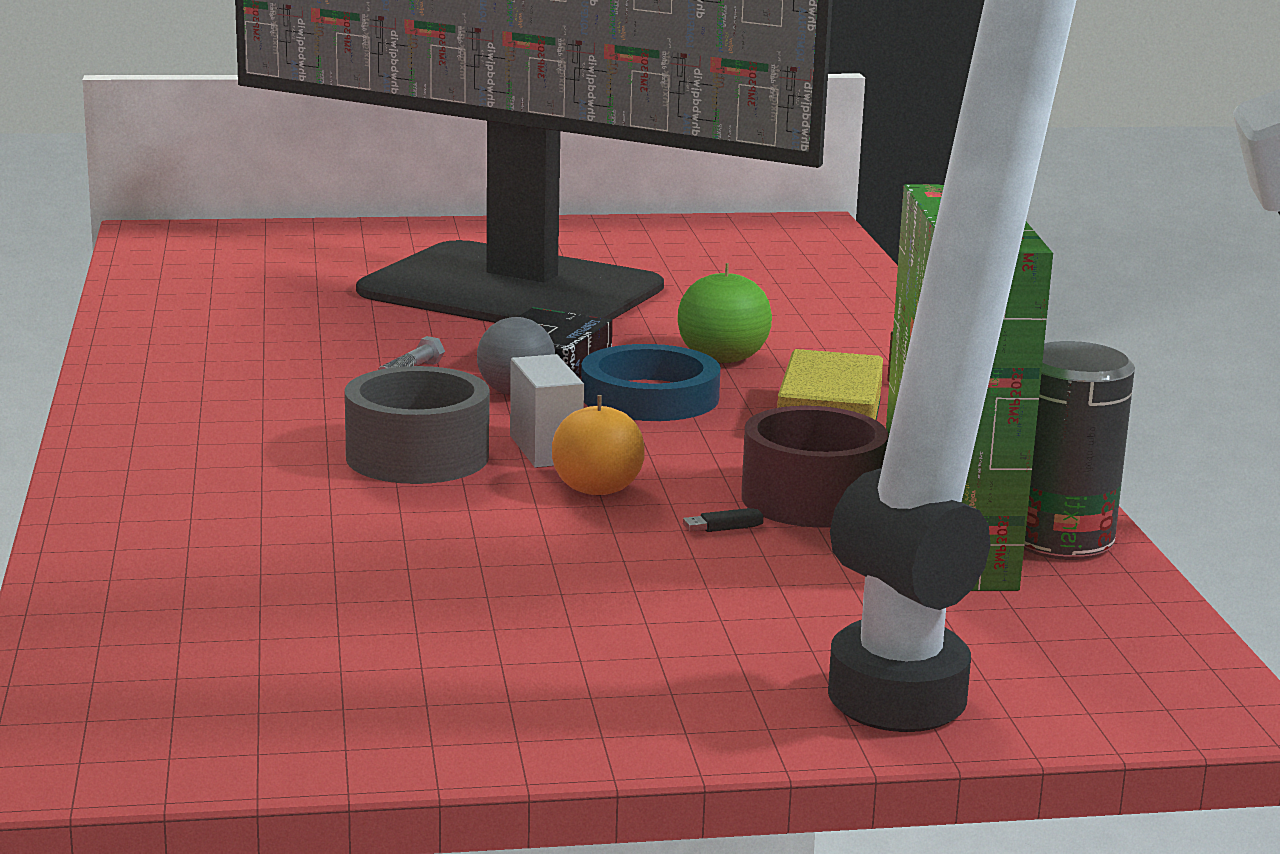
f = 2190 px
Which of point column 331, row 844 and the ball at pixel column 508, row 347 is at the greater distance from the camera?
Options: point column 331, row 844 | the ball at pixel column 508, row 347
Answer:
the ball at pixel column 508, row 347
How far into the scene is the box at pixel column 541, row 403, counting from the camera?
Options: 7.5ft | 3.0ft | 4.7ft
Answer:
4.7ft
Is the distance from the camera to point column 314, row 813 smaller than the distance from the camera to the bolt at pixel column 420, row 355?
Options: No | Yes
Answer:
Yes
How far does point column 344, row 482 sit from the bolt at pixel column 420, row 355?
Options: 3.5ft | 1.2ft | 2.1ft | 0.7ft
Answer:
0.7ft
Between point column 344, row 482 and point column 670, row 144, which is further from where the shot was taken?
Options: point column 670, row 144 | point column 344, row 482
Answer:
point column 670, row 144
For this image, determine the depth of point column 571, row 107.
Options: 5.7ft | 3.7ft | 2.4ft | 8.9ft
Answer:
5.7ft
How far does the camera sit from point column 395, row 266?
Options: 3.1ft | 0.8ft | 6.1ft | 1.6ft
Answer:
6.1ft
